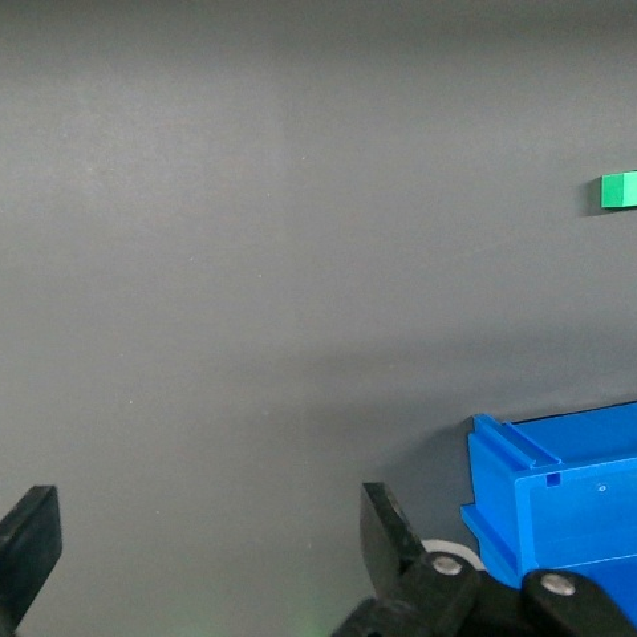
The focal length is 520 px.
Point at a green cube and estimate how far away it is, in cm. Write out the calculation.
Position in the image: (628, 190)
Edge pixels: (627, 171), (631, 207)
Span in pixels = √((631 − 627)² + (207 − 171)²) = 36 px
Actual span ≈ 3.8 cm
Distance from the camera = focal length × actual span / span in pixels = 520 × 3.8 / 36 = 54.9 cm
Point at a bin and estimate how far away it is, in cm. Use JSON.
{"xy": [559, 518], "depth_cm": 63.3}
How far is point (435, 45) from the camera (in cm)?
53.9
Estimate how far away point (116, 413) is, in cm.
60.6
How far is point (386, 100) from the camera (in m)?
0.548
